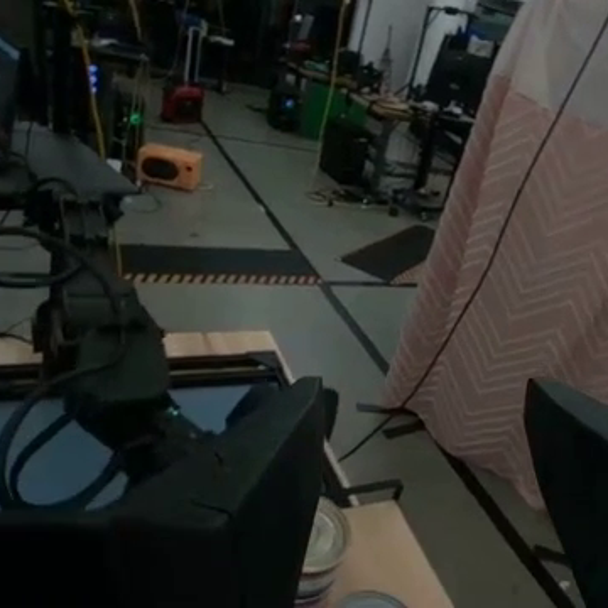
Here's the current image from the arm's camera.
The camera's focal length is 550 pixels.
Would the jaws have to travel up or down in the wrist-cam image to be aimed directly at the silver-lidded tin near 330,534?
down

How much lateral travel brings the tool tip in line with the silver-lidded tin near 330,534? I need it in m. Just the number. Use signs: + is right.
-0.055

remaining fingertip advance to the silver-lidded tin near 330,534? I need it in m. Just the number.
0.295

